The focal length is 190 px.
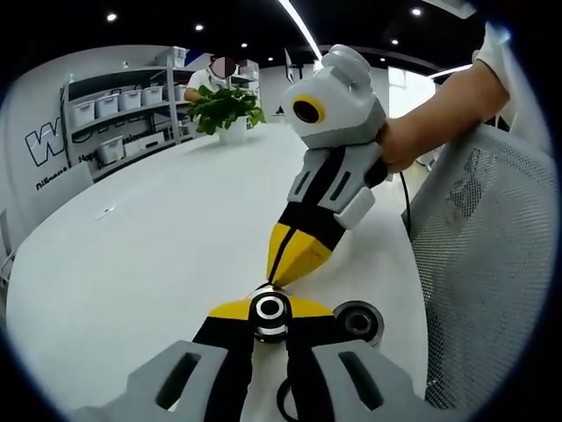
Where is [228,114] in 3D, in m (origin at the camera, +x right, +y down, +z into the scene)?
(-0.212, -0.432, 0.706)

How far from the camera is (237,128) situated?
30.14 inches

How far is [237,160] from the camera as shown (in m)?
0.53

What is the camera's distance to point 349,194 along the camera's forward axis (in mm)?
120

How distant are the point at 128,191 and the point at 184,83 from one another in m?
3.08

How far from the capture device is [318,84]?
107 millimetres

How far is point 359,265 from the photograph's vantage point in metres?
0.17

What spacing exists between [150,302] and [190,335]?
0.06m

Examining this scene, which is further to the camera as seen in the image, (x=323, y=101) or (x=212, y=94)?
(x=212, y=94)

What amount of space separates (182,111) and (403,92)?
5.41 m

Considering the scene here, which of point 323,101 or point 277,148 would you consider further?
point 277,148

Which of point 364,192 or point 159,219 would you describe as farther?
point 159,219

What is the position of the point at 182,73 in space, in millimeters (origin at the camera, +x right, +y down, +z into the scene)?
(-1408, -2079, 1884)

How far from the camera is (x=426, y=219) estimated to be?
19.9 centimetres

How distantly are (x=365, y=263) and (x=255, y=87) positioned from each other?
4.78 metres

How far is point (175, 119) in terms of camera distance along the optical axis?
1.95 m

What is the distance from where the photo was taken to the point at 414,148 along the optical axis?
148 millimetres

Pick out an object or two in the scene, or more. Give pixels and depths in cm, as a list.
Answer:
- small silver metal wheel [269,316]: 11.3 cm
